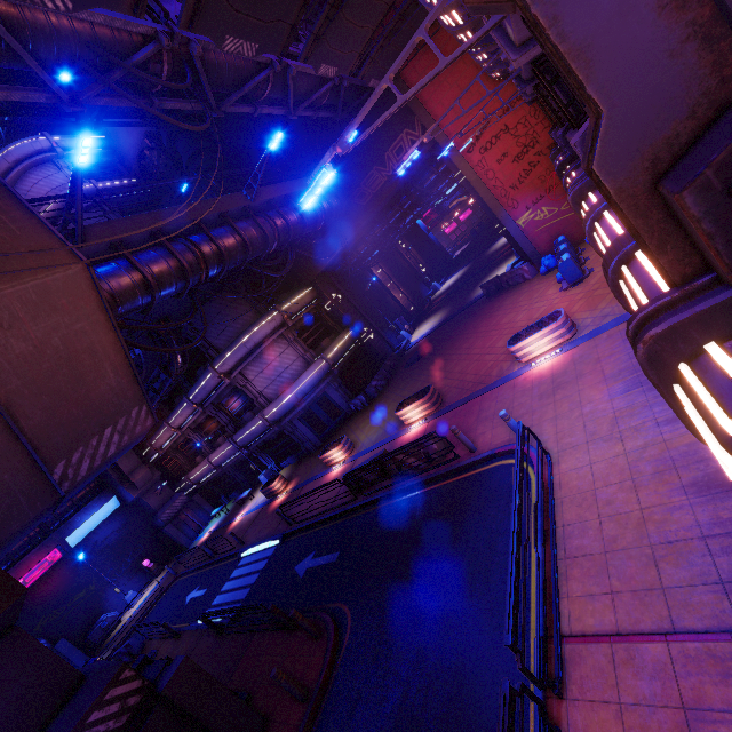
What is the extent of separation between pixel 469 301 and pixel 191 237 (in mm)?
19712

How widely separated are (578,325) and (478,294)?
14631 mm

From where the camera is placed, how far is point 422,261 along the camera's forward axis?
1794 inches

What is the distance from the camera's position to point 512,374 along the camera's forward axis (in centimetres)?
1355

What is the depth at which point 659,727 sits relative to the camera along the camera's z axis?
4.29m

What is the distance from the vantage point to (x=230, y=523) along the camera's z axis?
28172 mm

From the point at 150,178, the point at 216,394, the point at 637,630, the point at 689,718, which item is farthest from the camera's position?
the point at 150,178

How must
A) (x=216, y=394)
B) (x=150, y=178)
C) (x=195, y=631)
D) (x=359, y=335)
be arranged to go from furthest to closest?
(x=150, y=178) → (x=359, y=335) → (x=216, y=394) → (x=195, y=631)

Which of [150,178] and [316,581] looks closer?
[316,581]

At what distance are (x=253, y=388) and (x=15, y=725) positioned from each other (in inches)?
753

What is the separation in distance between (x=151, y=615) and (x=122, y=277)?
2510 cm

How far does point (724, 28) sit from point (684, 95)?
227mm

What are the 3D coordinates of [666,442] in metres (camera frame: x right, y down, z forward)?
(5.76, 1.46, 7.03)

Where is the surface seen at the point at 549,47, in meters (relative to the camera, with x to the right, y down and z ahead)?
(0.87, -1.51, 1.74)

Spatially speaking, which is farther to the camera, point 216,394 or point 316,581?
point 216,394

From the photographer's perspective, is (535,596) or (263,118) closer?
(535,596)

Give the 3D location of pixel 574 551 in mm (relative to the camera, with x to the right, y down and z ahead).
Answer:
(3801, 3384, 6664)

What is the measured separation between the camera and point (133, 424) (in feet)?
34.2

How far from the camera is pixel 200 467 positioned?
32344 mm

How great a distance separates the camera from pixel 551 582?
257 inches

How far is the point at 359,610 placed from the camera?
394 inches

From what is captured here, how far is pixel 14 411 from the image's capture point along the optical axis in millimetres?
7730

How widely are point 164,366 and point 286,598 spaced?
1583 cm
